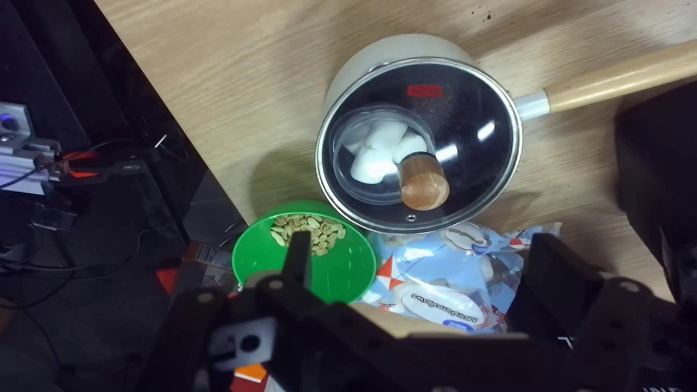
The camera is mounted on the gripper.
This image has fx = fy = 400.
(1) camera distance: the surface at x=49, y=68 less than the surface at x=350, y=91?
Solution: No.
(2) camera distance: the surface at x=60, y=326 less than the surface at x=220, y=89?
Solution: No.
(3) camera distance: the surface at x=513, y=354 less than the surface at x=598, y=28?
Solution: Yes.
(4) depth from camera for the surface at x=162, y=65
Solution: About 372 millimetres.
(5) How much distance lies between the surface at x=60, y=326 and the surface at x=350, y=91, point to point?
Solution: About 1279 millimetres.
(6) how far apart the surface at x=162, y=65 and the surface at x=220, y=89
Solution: About 55 millimetres.
